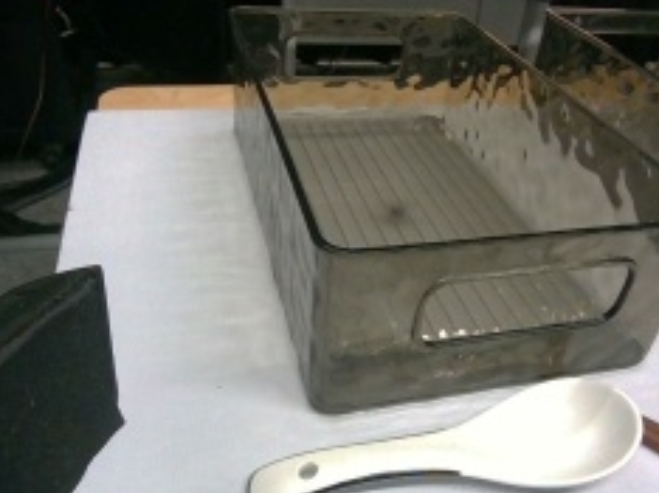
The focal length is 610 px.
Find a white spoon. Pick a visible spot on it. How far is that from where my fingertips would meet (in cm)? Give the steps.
Where the fingertips would meet: pixel (407, 309), depth: about 11.4 cm
White spoon: pixel (556, 438), depth: about 21.6 cm
Ahead = object depth - fingertip depth = 21.6 - 11.4 = 10.2 cm
Right of the fingertips: about 6.2 cm
Down from the fingertips: about 5.3 cm
Total distance = sqrt(ahead^2 + right^2 + down^2) = sqrt(10.2^2 + 6.2^2 + 5.3^2) = 13.1 cm
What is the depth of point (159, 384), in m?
0.235
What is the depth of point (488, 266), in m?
0.200
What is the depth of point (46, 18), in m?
1.271
